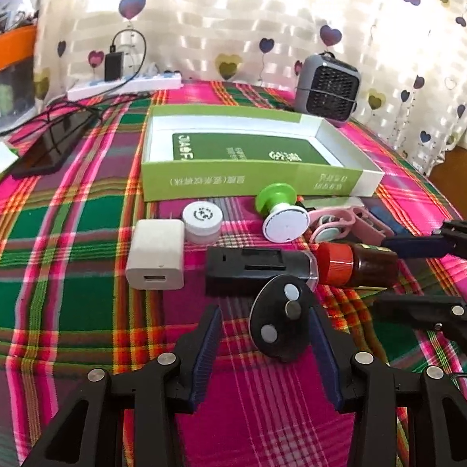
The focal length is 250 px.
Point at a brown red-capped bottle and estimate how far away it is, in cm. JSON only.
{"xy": [346, 266], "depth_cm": 14.8}
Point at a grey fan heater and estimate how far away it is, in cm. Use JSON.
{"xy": [329, 83], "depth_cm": 34.6}
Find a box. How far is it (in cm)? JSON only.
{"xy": [199, 149], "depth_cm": 24.0}
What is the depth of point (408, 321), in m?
0.111
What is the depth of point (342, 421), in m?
0.103
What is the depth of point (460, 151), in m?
0.738
